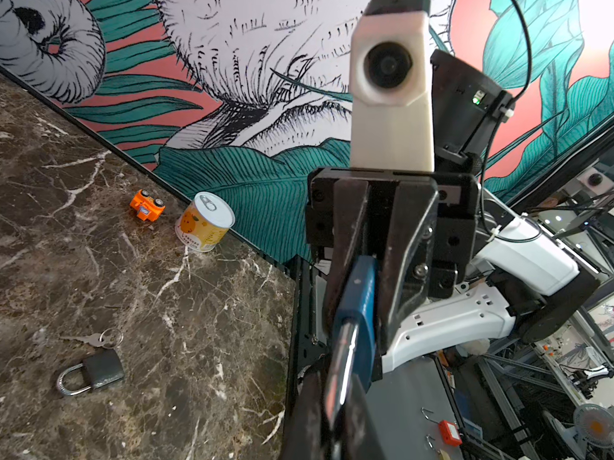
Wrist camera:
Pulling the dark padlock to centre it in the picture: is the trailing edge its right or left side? left
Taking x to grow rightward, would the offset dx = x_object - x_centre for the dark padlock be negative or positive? negative
